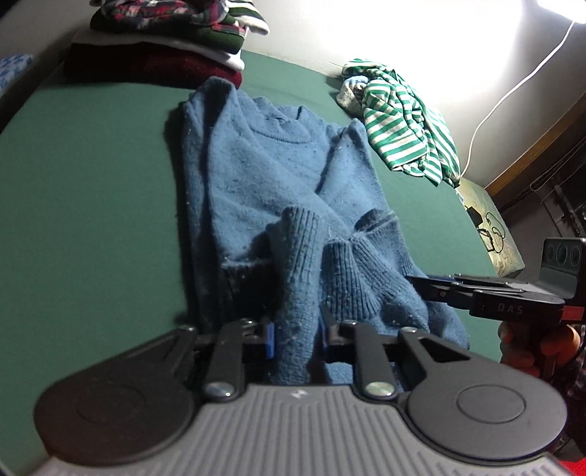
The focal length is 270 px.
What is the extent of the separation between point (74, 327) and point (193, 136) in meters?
0.19

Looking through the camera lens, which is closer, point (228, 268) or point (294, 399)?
point (294, 399)

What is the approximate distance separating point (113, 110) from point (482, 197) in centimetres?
137.8

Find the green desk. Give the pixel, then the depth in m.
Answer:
(84, 205), 0.168 m

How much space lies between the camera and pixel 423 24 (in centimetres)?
46.2

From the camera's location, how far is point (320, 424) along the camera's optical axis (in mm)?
50

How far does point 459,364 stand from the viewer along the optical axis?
0.07 metres

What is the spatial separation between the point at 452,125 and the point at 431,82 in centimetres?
24.1

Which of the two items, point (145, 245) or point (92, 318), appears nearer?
point (92, 318)

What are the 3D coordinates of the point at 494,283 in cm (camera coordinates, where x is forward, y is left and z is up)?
(21.5, -18.7, -3.8)

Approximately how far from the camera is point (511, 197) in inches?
51.93

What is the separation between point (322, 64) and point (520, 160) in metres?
1.26

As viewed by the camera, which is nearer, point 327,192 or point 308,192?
point 308,192

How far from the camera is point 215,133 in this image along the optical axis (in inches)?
9.03

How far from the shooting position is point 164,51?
24.7 cm

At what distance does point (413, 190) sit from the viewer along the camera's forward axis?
1.410ft

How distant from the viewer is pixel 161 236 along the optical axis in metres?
0.19

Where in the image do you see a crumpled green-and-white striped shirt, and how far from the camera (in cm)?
[403, 125], 43.6 cm

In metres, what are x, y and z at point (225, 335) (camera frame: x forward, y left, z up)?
(0.090, 0.027, -0.032)
